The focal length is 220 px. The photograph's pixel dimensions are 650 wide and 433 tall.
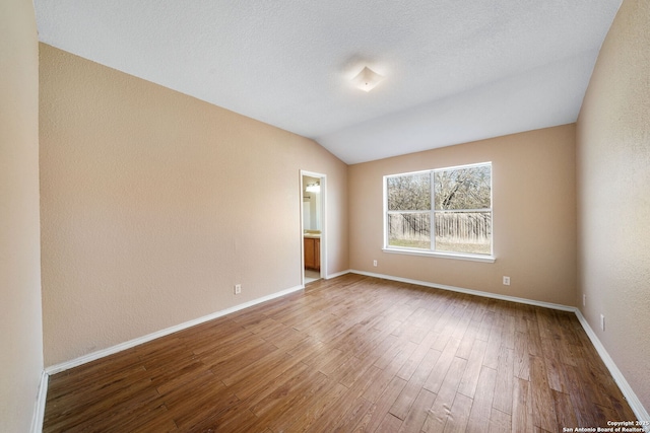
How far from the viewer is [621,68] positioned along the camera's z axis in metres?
1.54

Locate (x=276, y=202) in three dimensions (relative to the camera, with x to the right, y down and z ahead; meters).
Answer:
(-0.78, -0.23, 3.60)

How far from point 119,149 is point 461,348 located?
12.6 ft

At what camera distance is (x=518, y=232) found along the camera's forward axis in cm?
319

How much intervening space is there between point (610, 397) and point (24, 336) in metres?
3.63

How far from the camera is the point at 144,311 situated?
7.55ft

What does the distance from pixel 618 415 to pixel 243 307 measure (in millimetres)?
3424

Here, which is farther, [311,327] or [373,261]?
[373,261]

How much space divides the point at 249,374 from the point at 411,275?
10.7 feet

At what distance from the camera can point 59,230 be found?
1.88m

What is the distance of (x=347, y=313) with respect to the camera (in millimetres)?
2922

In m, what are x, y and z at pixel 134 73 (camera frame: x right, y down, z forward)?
(-1.91, -1.44, 2.24)

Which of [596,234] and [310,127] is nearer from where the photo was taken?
[596,234]

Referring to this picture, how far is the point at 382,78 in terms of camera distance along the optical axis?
2266 millimetres

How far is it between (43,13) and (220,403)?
299cm

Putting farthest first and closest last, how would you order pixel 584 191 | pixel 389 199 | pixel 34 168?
pixel 389 199, pixel 584 191, pixel 34 168

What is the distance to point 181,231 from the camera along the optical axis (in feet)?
8.46

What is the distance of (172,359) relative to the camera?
6.61ft

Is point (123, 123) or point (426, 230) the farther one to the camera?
point (426, 230)

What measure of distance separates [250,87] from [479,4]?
7.00 feet

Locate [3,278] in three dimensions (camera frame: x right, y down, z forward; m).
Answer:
(-1.31, 0.25, 0.91)

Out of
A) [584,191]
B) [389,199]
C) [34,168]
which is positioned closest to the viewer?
[34,168]

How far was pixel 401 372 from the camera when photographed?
1806 millimetres
